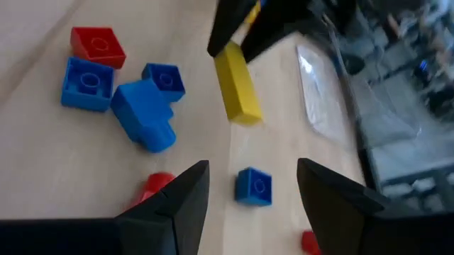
Prompt: Please tell me if, in the camera image, the end effector must shift up or down to be aimed at the narrow blue block at (161, 73).
Response: Up.

Prompt: to reach the yellow block at (242, 105) the gripper should move how much each direction in its frame
Response: Left: 0.1 cm / up: 1.5 cm / forward: 5.9 cm.

Prompt: How far must I translate sideways so my jaws align with the narrow blue block at (161, 73)?
Response: Left: 7.5 cm.

Prompt: From the fingertips, how far forward (along the gripper axis) is the narrow blue block at (161, 73)?
Response: 12.7 cm.

